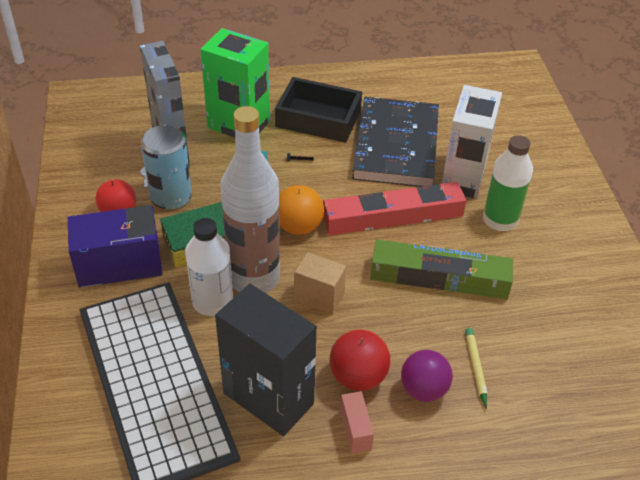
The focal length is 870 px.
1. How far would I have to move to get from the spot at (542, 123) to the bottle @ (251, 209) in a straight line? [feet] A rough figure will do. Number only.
2
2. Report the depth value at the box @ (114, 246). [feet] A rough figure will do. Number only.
4
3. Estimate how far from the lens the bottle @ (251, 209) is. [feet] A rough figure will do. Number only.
4
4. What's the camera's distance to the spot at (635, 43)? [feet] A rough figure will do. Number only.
9
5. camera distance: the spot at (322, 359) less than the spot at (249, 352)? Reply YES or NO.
NO.
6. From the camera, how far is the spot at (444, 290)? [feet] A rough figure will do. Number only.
4
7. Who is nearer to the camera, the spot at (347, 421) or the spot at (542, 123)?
spot at (347, 421)
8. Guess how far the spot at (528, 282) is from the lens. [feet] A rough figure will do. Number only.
4
